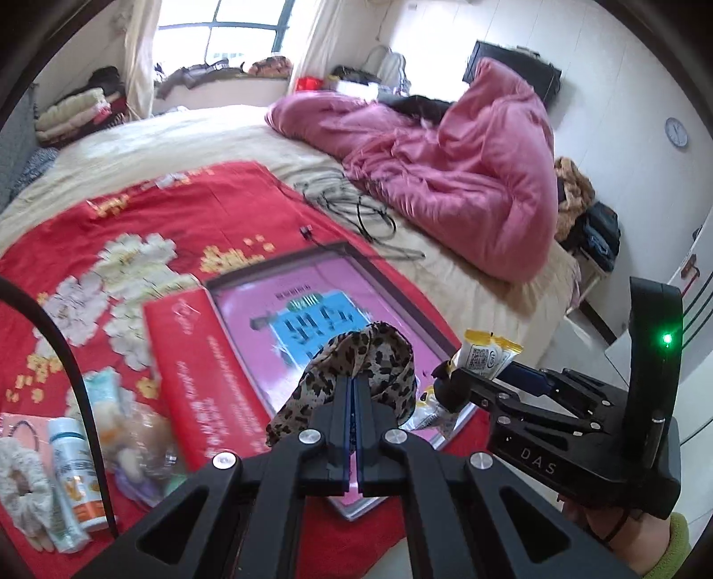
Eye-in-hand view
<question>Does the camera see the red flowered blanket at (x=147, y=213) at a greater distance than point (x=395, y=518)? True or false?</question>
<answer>true</answer>
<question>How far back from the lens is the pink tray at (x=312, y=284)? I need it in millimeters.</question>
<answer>roughly 373 mm</answer>
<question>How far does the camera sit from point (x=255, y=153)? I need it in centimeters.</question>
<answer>roughly 69.3 cm</answer>
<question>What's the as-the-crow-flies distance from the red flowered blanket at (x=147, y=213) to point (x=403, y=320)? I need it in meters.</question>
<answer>roughly 0.505 m</answer>
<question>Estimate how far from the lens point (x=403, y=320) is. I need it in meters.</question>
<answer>roughly 0.373 m</answer>
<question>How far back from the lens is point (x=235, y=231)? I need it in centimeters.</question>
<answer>roughly 41.8 cm</answer>
